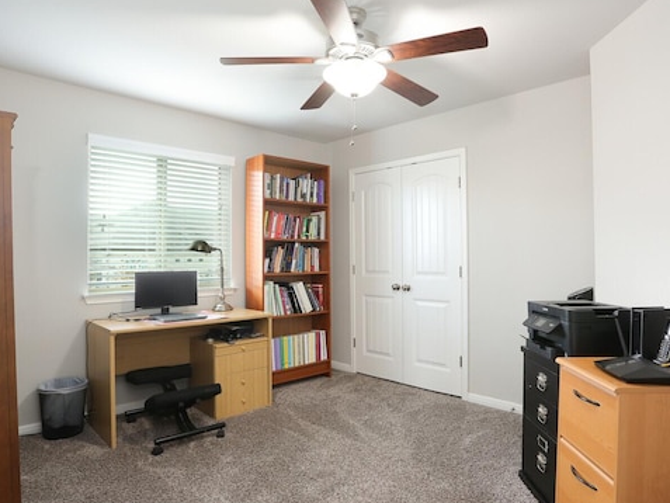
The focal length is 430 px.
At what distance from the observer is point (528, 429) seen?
2.17m

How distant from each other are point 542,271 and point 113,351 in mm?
2993

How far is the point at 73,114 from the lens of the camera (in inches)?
125

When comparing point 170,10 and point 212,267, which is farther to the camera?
point 212,267

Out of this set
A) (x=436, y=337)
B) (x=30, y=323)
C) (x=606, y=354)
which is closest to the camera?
(x=606, y=354)

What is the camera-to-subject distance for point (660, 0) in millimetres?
1957

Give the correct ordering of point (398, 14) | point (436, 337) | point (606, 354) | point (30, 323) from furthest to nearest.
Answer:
point (436, 337) > point (30, 323) > point (398, 14) > point (606, 354)

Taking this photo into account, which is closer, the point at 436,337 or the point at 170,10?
the point at 170,10

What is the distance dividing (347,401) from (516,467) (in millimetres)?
1492

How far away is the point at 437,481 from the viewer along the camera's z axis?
2.24 metres

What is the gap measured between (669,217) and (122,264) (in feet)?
11.5

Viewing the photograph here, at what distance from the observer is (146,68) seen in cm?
288

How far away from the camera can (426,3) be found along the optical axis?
2116 millimetres

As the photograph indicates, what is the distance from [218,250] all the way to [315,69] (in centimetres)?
178

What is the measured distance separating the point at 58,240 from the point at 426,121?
120 inches

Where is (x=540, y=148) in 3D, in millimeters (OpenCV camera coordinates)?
(1525, -764, 3143)

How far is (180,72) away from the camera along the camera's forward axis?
9.62 ft

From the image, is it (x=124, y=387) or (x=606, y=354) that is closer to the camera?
(x=606, y=354)

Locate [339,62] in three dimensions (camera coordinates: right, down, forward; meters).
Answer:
(0.03, -0.90, 2.08)

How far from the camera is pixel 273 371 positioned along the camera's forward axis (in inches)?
154

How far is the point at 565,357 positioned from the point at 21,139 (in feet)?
11.5

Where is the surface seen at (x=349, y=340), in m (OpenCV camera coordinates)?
(0.16, 0.93, 4.46)

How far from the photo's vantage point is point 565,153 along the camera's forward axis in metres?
3.01
